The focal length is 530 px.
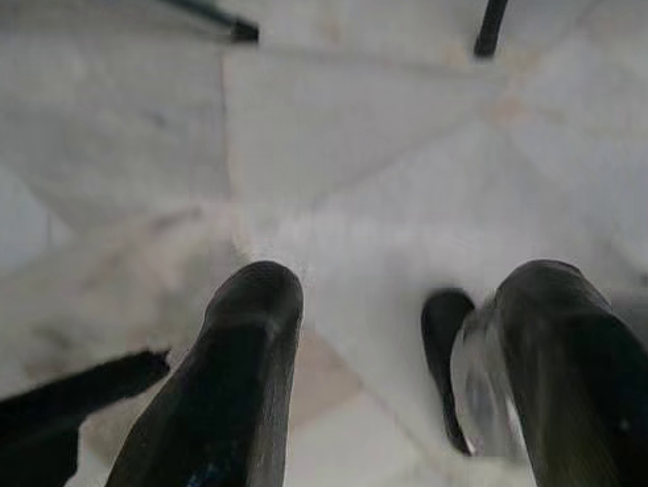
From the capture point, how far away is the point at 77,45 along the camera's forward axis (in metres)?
0.64

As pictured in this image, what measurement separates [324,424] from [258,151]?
1.030 feet

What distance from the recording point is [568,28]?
0.59 m

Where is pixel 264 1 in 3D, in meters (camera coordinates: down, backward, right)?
(-0.273, -0.619, -0.066)

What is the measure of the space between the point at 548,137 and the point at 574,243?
121 millimetres

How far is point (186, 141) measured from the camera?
0.61m

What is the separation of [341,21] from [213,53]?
0.15 m

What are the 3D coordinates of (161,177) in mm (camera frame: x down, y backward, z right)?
(-73, -616, -182)

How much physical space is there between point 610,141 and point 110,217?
570 millimetres

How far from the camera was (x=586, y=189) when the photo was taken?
1.883 ft

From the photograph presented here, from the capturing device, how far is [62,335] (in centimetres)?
62.1

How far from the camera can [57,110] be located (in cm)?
63.8

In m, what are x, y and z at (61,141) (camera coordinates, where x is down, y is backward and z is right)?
(-0.117, -0.636, -0.302)

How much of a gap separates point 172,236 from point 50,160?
17.3 cm

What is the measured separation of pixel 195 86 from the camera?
24.34 inches

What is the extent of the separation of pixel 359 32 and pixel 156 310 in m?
0.39

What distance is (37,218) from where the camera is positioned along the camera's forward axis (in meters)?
0.64

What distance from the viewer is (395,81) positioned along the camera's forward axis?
1.970ft
